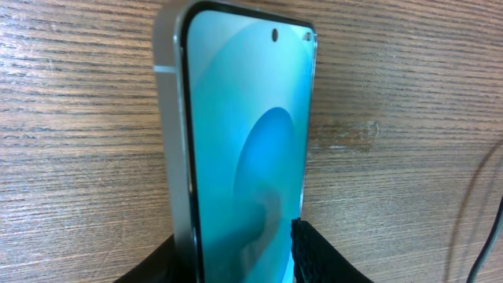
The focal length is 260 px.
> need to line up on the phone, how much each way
It needs 4 mm left and 62 mm up.
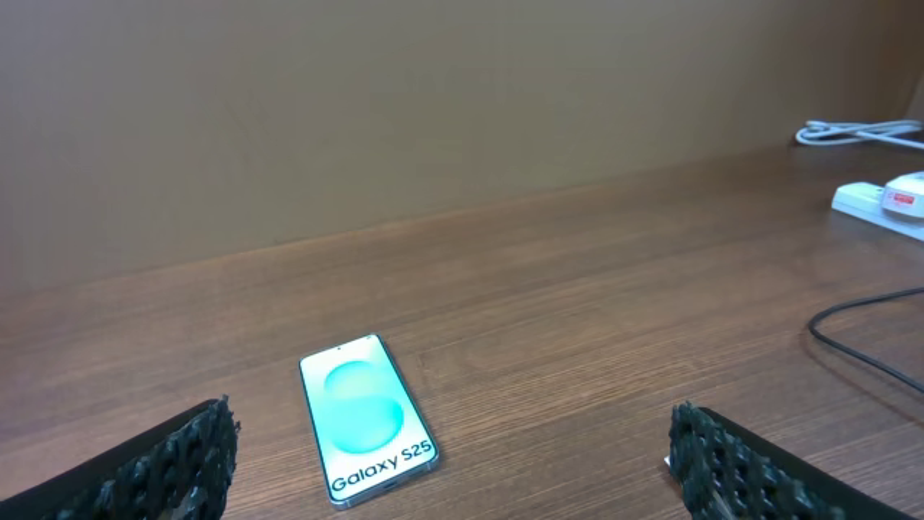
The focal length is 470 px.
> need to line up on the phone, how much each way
It needs 54 mm left and 166 mm down.
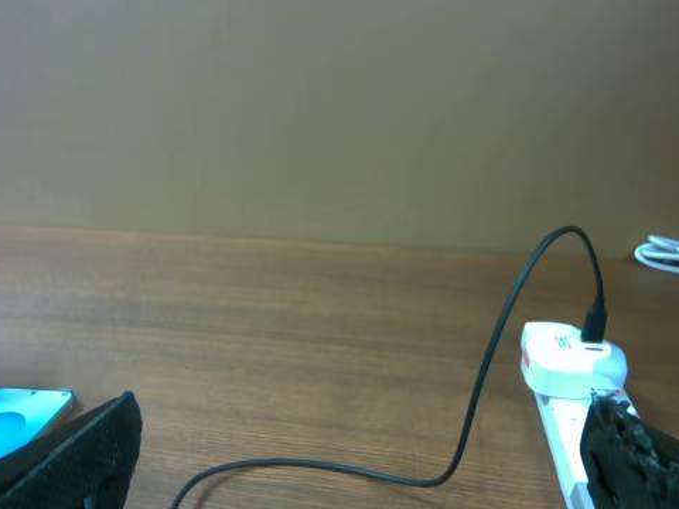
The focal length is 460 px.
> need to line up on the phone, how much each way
It needs 254 mm left and 171 mm down.
